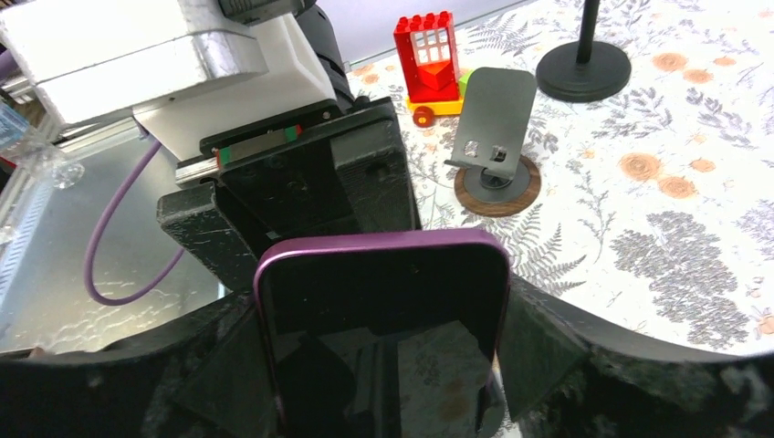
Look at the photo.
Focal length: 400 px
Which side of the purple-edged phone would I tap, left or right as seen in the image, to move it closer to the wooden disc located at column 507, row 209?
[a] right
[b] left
b
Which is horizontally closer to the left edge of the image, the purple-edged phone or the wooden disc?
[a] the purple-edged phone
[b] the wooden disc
a
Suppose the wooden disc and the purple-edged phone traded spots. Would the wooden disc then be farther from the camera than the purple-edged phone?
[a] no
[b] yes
a
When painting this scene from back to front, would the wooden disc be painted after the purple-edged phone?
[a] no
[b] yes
a
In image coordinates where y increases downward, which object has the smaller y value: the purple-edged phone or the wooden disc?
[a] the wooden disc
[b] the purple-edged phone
a
